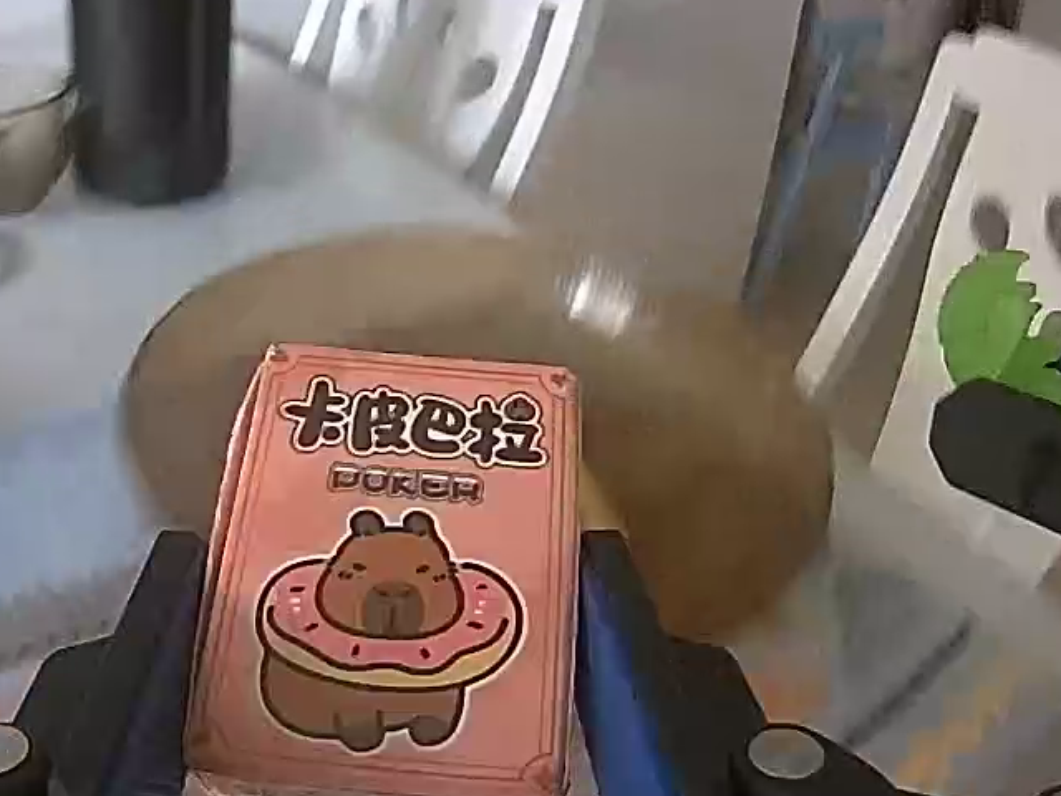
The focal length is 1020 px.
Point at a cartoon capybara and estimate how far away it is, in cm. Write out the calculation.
Pixel: (378, 635)
Edges: (295, 564), (462, 714)
Size in the image = √((462 - 295)² + (714 - 564)²) = 224 px
True size ≈ 2.5 cm
Depth = focal length · true size / size in the image = 1020 · 2.5 / 224 = 11.4 cm
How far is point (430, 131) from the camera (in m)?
0.896
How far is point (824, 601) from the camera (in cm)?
38.0
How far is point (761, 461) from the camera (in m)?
0.388
